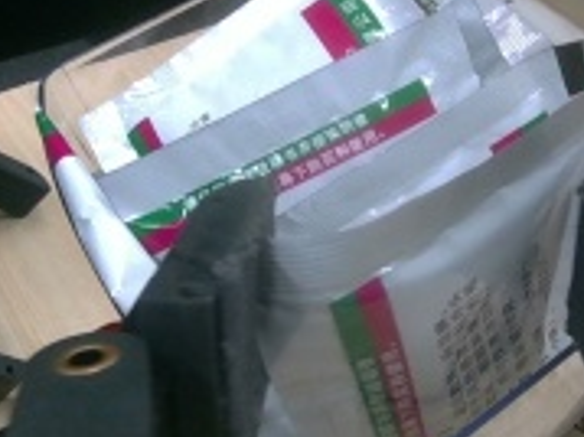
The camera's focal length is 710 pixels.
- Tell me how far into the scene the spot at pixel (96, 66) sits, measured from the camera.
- 16.0 centimetres
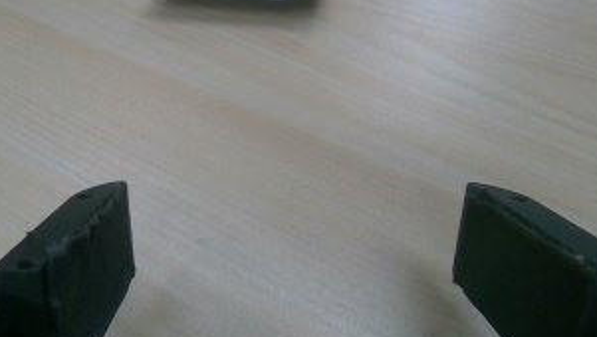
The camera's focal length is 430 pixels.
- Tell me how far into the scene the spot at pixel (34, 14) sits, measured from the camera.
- 16.8 centimetres
